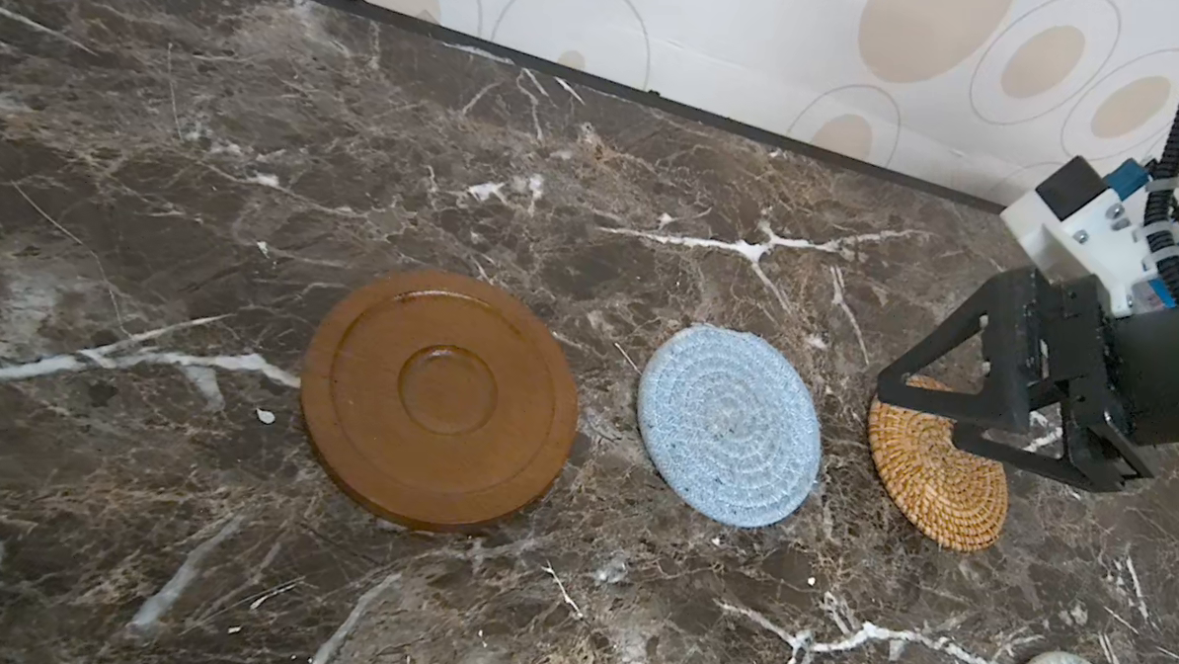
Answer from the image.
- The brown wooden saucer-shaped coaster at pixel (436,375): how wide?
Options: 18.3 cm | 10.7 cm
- 10.7 cm
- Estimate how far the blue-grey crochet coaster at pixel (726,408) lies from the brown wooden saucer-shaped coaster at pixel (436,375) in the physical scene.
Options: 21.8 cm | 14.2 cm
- 14.2 cm
